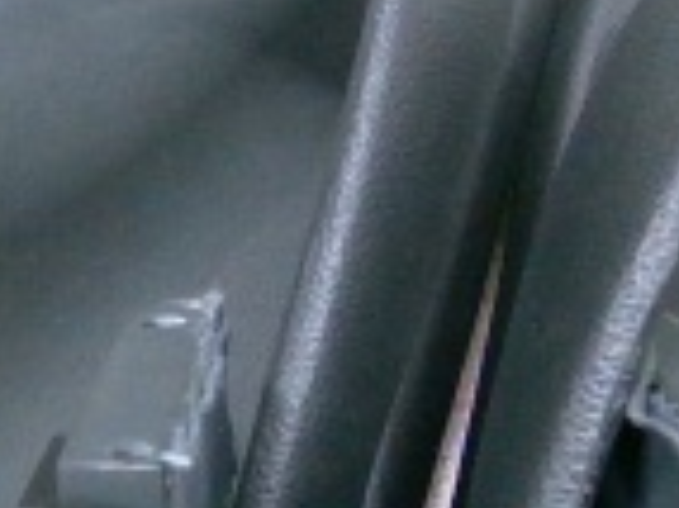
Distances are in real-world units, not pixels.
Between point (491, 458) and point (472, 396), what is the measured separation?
0.036 feet

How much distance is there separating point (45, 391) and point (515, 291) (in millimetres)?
70

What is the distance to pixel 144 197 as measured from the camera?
155mm

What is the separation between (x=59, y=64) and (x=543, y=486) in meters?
0.123

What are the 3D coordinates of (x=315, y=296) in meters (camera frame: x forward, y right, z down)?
(0.085, -0.002, 0.004)

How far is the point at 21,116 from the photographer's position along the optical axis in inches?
6.50

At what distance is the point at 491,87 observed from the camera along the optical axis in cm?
9.8

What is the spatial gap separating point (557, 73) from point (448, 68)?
16 mm

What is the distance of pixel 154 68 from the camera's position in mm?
170

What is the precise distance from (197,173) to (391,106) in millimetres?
72

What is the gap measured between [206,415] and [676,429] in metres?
0.035

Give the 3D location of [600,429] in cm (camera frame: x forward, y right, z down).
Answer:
(7.7, 1.9, 1.3)

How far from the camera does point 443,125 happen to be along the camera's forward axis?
0.305ft

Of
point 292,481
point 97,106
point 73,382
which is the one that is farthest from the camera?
point 97,106

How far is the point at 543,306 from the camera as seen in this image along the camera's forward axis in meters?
0.084

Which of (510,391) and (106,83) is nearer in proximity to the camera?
(510,391)

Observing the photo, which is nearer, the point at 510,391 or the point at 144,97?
the point at 510,391

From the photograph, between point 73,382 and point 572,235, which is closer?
point 572,235

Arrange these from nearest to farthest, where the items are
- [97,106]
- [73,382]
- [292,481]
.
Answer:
[292,481] → [73,382] → [97,106]

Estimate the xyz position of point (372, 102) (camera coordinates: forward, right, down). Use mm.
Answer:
(90, 3, -13)

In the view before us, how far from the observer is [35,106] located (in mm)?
166

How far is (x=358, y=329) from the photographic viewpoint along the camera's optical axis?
0.084 metres

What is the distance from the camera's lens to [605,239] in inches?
3.24
